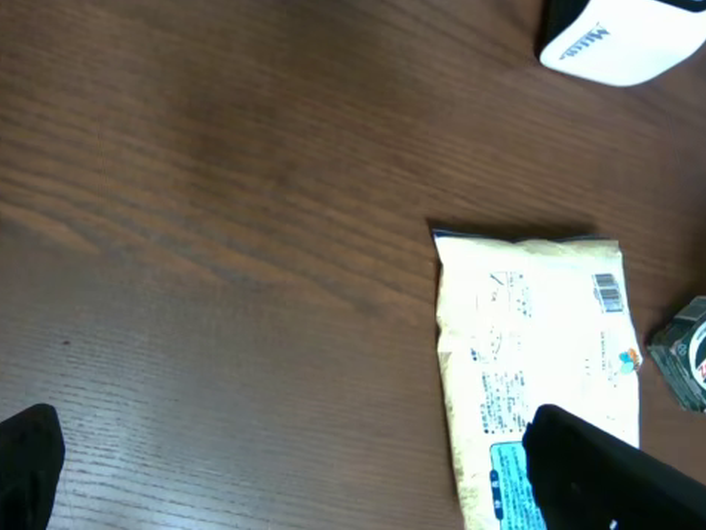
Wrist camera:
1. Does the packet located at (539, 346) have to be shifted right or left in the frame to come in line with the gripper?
left
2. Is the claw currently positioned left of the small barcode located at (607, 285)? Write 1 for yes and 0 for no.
1
